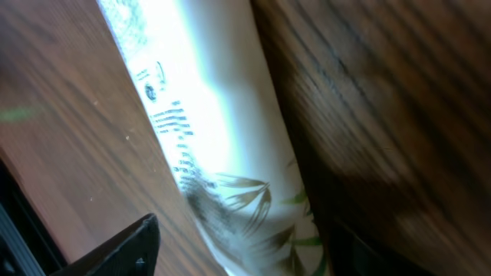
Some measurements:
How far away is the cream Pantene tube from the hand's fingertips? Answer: 2.7 inches
